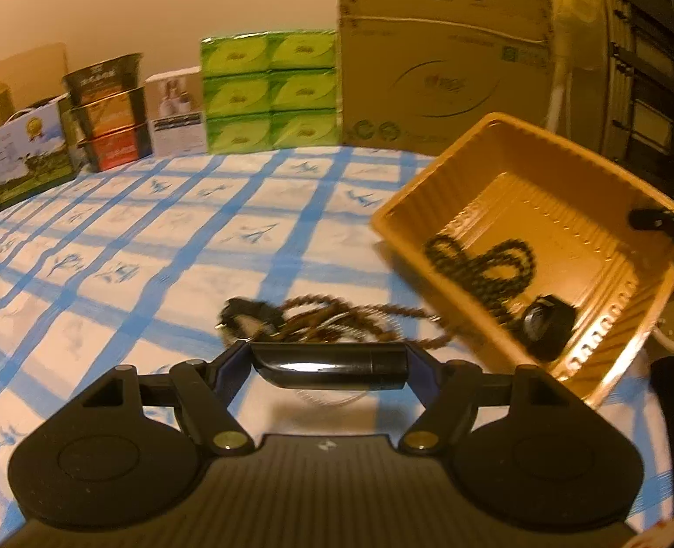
1. ok so the orange tray near (488,186) and the black watch near (546,327), which one is further away from the camera in this shot
[A] the orange tray [B] the black watch
[A]
2. Under 20 cm from the camera, the glossy black cylinder near (318,364)?
[A] Yes [B] No
[A]
3. At what distance from the camera does the black-strapped watch near (243,317) appear?
[A] 63.0 cm [B] 22.0 cm [C] 37.2 cm
[B]
